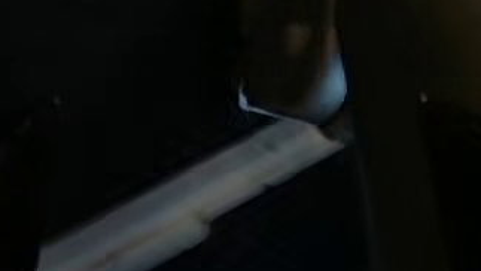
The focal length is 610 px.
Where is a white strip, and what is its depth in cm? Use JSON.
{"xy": [163, 224], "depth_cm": 58.9}
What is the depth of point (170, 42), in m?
0.571
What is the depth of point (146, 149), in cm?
57.9
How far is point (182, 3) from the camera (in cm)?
57.0
